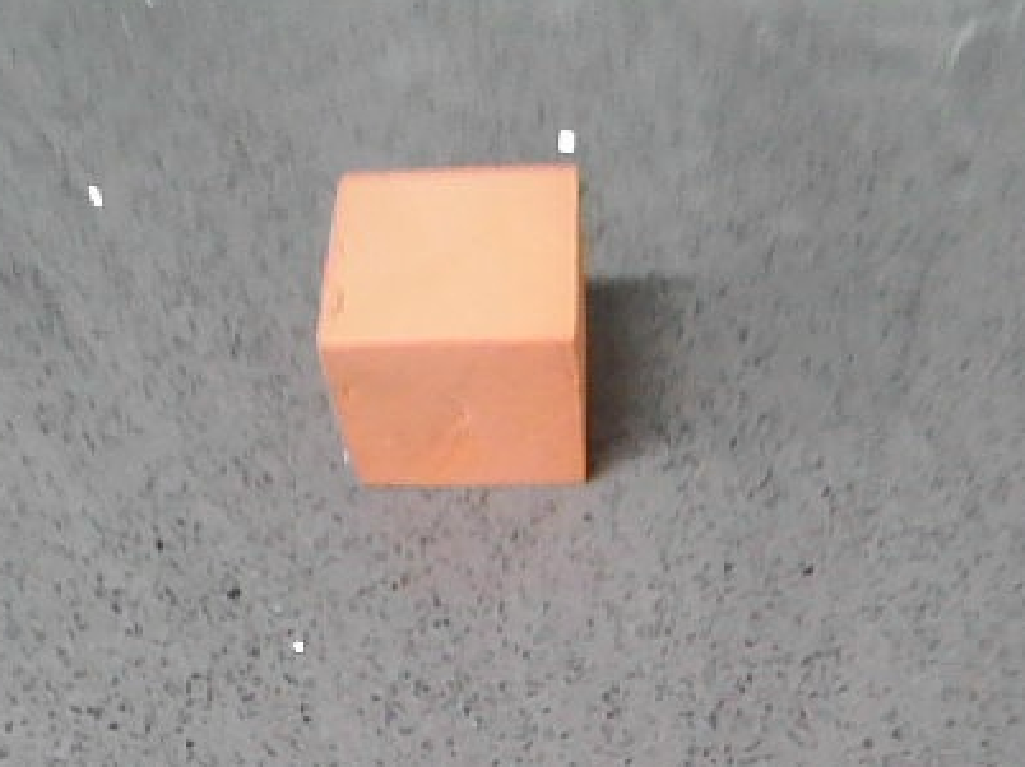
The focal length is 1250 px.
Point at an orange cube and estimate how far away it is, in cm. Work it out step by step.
Location: (452, 294)
Edge pixels: (451, 169), (451, 482)
Apparent size = 482 − 169 = 313 px
True size ≈ 8.0 cm
Depth = focal length × true size ÷ apparent size = 1250 × 8.0 ÷ 313 = 31.9 cm
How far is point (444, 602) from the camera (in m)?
0.324
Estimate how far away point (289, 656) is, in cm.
31.7
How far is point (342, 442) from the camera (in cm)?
35.2
